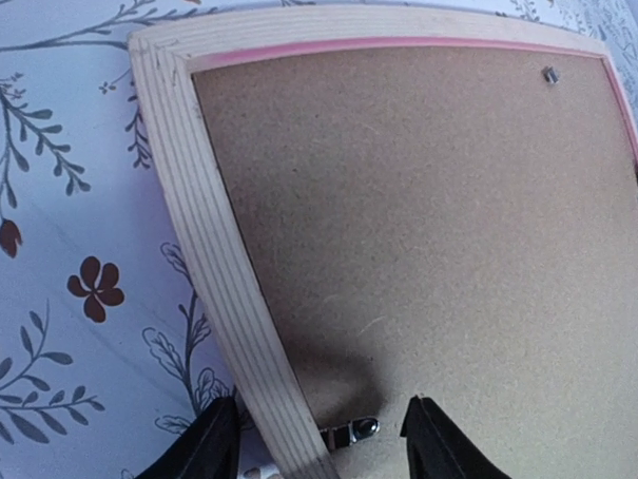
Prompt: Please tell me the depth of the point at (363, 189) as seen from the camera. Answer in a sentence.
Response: The camera is 0.116 meters from the point at (363, 189).

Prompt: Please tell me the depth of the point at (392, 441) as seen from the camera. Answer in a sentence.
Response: The camera is 0.114 meters from the point at (392, 441).

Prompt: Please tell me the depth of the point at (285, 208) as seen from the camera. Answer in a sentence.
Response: The camera is 0.107 meters from the point at (285, 208).

